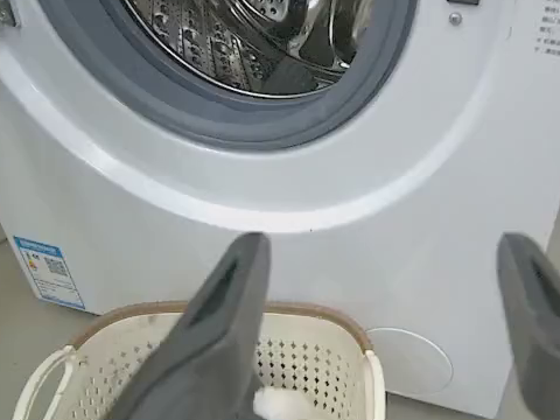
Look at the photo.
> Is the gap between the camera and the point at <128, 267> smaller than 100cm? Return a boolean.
True
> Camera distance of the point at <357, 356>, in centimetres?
55.5cm
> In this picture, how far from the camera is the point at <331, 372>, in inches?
23.5in
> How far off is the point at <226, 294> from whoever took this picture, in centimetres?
9.6cm
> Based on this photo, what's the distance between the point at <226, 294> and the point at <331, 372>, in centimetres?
53.0cm
